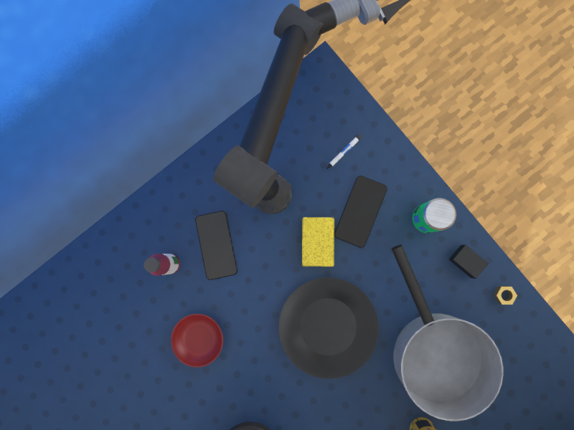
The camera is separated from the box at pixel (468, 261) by 1087mm.
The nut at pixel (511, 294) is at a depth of 1100mm.
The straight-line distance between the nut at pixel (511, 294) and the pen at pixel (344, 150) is 486mm.
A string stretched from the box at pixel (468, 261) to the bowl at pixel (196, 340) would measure 628mm.
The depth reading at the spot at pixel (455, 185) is 1918mm.
